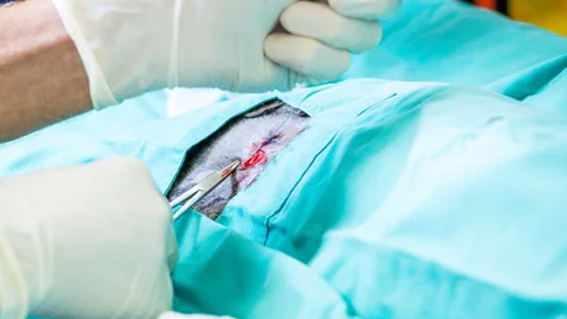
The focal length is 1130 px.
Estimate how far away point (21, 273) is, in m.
0.569
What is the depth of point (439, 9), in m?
0.855
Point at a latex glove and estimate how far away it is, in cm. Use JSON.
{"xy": [76, 247], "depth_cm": 58.6}
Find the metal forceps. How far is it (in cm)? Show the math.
Location: (201, 190)
Edges: (174, 211), (241, 161)
Span in the image = sqrt((241 - 174)^2 + (211 - 161)^2) = 84 px
Physical span: about 5.3 cm
Depth = focal length * physical span / span in the image = 1130 * 5.3 / 84 = 71.3 cm
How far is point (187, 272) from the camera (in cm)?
68.0
